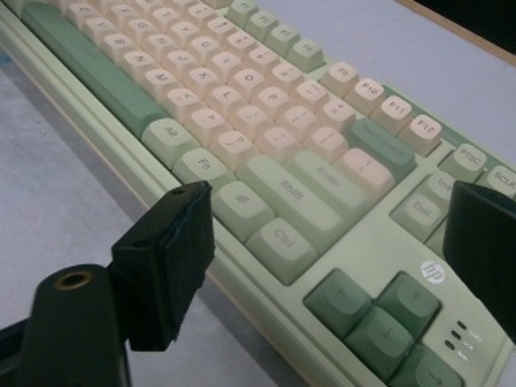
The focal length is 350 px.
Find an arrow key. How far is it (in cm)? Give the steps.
Pixel: (371, 315)
Edges: (364, 359), (398, 325)
Apparent size = sqrt((398 - 364)^2 + (359 - 325)^2) = 48 px
Physical size: about 1.6 cm
Depth = focal length * physical size / apparent size = 350 * 1.6 / 48 = 11.7 cm
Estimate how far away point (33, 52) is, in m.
0.182
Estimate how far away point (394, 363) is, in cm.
11.2
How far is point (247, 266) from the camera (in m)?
0.128
